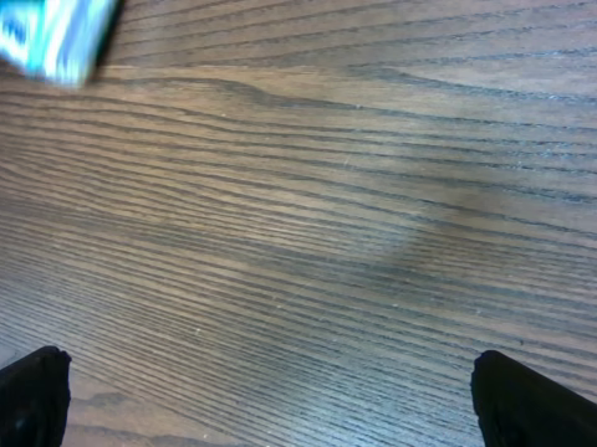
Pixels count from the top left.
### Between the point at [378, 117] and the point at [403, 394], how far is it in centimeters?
10.4 centimetres.

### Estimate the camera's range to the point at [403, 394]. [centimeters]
15.4 centimetres.

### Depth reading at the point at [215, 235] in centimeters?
17.7 centimetres.

